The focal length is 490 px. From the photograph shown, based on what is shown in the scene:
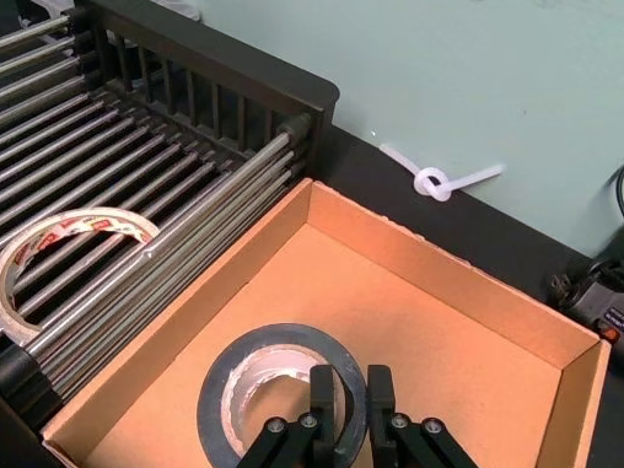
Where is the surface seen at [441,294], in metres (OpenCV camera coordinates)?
(0.082, 0.038, 0.303)

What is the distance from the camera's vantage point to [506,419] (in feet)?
0.851

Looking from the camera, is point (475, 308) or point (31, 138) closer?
point (475, 308)

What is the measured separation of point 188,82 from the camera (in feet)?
1.110

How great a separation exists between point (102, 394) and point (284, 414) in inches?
3.45

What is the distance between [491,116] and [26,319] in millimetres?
312

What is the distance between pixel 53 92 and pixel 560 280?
1.267ft

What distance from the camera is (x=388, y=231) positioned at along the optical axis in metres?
0.299

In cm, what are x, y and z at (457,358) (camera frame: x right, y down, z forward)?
(8.6, 7.3, 28.1)

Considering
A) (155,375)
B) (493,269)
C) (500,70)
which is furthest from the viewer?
(493,269)

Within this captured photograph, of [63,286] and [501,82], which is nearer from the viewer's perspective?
[63,286]

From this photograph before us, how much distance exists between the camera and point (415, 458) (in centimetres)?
14.3

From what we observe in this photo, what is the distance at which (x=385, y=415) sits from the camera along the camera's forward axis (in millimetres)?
159

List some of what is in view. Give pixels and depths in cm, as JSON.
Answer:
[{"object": "brown box", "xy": [575, 421], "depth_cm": 22.8}, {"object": "silver tape", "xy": [269, 404], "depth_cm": 25.2}]

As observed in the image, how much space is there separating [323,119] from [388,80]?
0.099 metres

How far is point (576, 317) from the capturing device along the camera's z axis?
0.276m

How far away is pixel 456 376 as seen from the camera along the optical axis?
0.273m

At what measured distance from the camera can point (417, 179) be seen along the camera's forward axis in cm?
36.9
